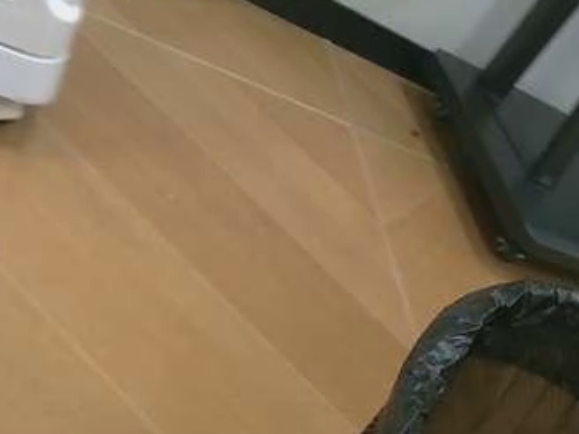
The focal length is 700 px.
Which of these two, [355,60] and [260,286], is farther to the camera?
[355,60]

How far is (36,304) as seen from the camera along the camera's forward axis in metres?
0.513

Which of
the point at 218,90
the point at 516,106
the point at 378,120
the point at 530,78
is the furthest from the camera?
the point at 530,78

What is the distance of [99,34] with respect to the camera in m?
0.822

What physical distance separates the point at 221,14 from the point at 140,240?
50.3 centimetres

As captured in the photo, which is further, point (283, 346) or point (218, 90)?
point (218, 90)

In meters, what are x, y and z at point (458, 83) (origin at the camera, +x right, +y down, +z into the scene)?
(0.252, -0.198, 1.050)

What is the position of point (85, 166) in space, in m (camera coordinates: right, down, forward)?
(-0.180, -0.043, 0.649)

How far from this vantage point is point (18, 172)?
60.2 cm

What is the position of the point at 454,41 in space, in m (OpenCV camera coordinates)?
(0.276, -0.290, 1.178)

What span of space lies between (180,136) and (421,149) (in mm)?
420

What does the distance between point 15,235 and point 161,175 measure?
0.174 meters

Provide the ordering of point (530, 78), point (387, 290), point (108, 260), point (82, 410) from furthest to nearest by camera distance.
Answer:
1. point (530, 78)
2. point (387, 290)
3. point (108, 260)
4. point (82, 410)

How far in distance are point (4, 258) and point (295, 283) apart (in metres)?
0.261

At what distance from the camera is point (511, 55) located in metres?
1.056

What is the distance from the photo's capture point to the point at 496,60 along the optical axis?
1075 mm

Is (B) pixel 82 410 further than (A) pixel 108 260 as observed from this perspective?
No

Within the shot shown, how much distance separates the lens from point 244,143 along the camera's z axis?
811mm

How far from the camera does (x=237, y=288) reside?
0.630m

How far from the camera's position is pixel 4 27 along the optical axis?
0.531 m

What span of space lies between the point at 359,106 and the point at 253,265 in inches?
17.71

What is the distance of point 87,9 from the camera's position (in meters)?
0.843

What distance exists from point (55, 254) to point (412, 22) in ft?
2.561
